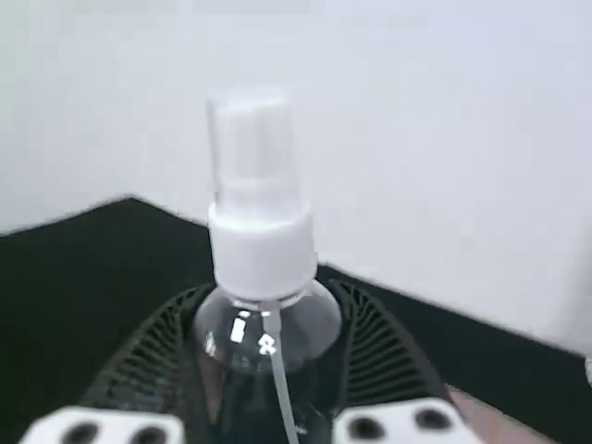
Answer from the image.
the surface at (200, 277) distance from viewpoint: 35.4 centimetres
the surface at (20, 164) distance from viewpoint: 66.4 centimetres
the surface at (208, 166) camera distance: 45.6 centimetres
nearer the camera, the surface at (123, 227) or the surface at (392, 243): the surface at (392, 243)
the surface at (320, 93) to the surface at (310, 79) dist: 1.6 centimetres
